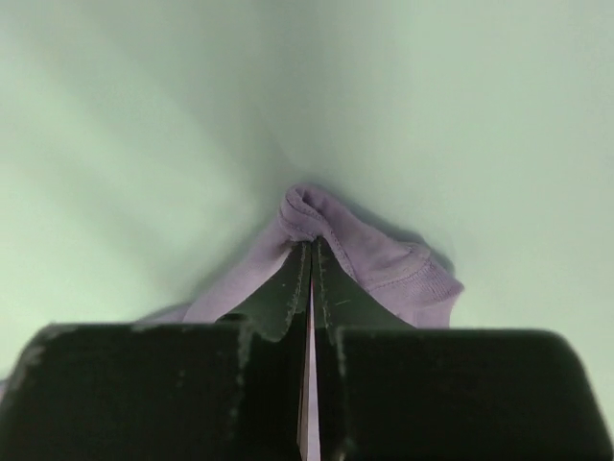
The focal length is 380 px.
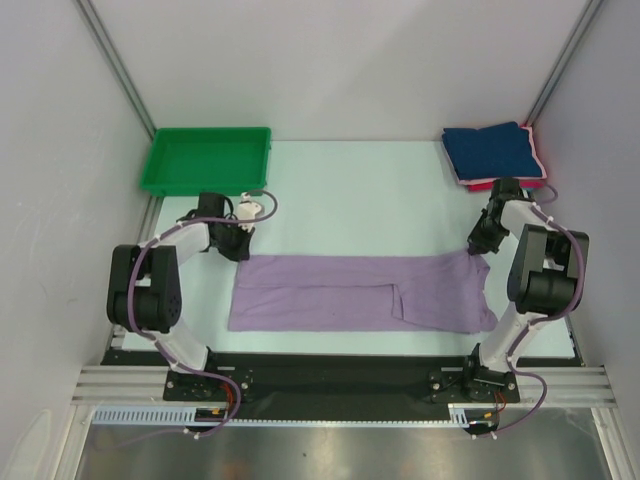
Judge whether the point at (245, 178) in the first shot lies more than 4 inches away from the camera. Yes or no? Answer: yes
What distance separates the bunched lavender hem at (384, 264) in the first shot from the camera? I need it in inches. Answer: approximately 6 inches
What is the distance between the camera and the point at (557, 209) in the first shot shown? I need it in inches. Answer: approximately 6 inches
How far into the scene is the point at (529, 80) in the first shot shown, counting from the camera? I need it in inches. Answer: approximately 5 inches
